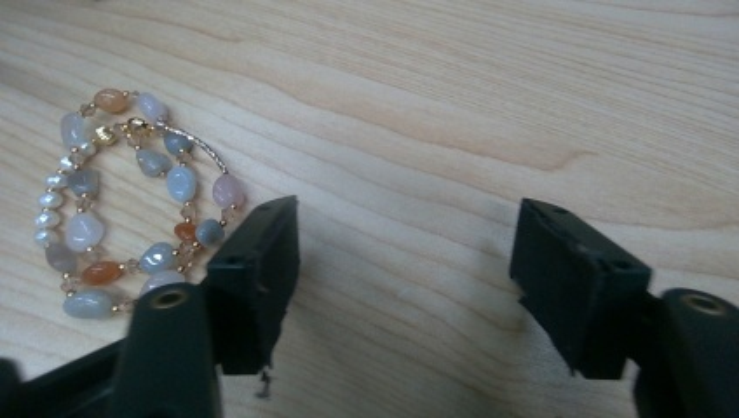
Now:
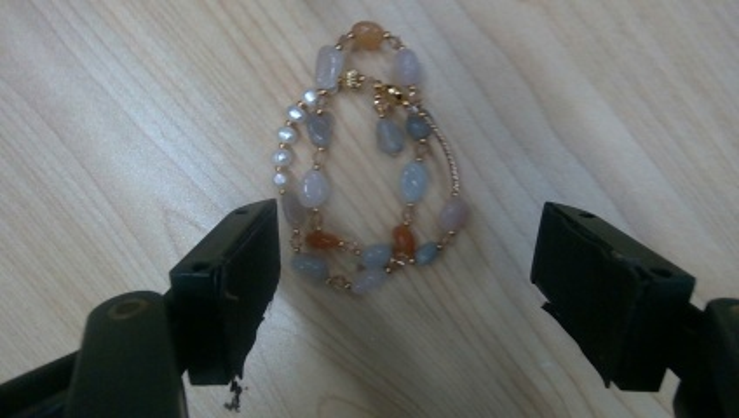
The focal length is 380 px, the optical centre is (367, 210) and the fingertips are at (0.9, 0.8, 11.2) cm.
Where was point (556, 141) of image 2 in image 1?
[307, 107]
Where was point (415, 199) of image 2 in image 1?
[190, 197]
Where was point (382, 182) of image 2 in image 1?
[161, 202]
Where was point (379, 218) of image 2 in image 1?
[164, 232]
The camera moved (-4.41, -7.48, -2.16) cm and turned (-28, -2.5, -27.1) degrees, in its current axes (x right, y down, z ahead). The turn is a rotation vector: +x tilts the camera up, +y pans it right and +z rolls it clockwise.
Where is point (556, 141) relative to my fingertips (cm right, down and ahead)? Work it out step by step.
Match in image 1: (307, 107)
Lens distortion: small
With the camera's turn undone = (307, 107) rotated by (28, 2.5, 27.1) degrees = (431, -157)
Disparity in y = -157 - 141 = -298 px
Pixels from centre = -157 - 210 = -367 px
Depth = (focal length × move down - pixels from centre × move ahead) / disparity = (380 × (-7.48) - (-367) × (-2.16)) / (-298) = (-2842.4 - 792.72) / (-298) = -3635.12 / (-298) = 12.2 cm
Right of the camera = (x - centre x) × depth / focal length = (556 - 367) × 12.2 / 380 = 6.1 cm
Down from the camera = (y - centre y) × depth / focal length = (141 - 210) × 12.2 / 380 = -2.2 cm
From the fingertips = (right, down, depth) - fingertips = (6.1, -2.2, 12.2) - (0.9, 0.8, 11.2) = (5.2, -3.0, 1.0) cm
Would the fingertips close on that exact spot? no
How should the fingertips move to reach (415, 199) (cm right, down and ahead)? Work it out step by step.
Match in image 1: (190, 197)
Lens distortion: small
With the camera's turn undone = (190, 197) rotated by (28, 2.5, 27.1) degrees = (254, -98)
Disparity in y = -98 - 199 = -297 px
Pixels from centre = -98 - 210 = -308 px
Depth = (focal length × move down - pixels from centre × move ahead) / disparity = (380 × (-7.48) - (-308) × (-2.16)) / (-297) = (-2842.4 - 665.28) / (-297) = -3507.68 / (-297) = 11.8 cm
Right of the camera = (x - centre x) × depth / focal length = (415 - 367) × 11.8 / 380 = 1.5 cm
Down from the camera = (y - centre y) × depth / focal length = (199 - 210) × 11.8 / 380 = -0.3 cm
From the fingertips = (right, down, depth) - fingertips = (1.5, -0.3, 11.8) - (0.9, 0.8, 11.2) = (0.6, -1.1, 0.6) cm
Would the fingertips close on that exact spot? maybe
